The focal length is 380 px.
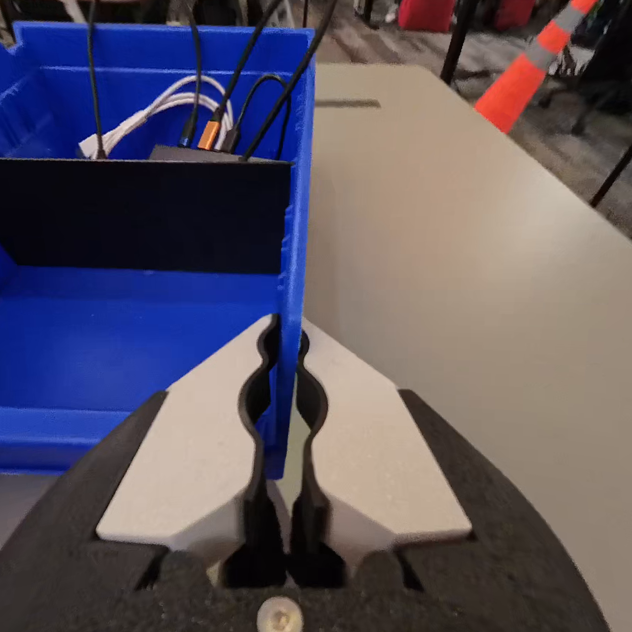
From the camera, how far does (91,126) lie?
0.318m

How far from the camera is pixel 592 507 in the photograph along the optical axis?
19.4cm

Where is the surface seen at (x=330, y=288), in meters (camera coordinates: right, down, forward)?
(0.008, -0.017, 0.288)

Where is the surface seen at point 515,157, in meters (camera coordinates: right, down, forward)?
(0.224, -0.175, 0.485)

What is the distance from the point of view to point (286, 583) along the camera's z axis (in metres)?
0.149

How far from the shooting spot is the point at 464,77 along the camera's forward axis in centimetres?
300.4

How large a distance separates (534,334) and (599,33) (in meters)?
5.104

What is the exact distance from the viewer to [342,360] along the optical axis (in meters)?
0.105

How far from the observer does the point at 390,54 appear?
10.808ft

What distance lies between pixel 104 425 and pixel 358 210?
298 mm

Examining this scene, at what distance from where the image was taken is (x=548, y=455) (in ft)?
0.696

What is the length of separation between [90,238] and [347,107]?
41.7 centimetres

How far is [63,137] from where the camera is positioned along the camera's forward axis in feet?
1.029

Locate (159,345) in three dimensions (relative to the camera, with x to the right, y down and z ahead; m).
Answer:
(-0.092, 0.019, 0.216)

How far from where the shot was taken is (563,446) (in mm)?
217

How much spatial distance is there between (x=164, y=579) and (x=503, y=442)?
208 mm
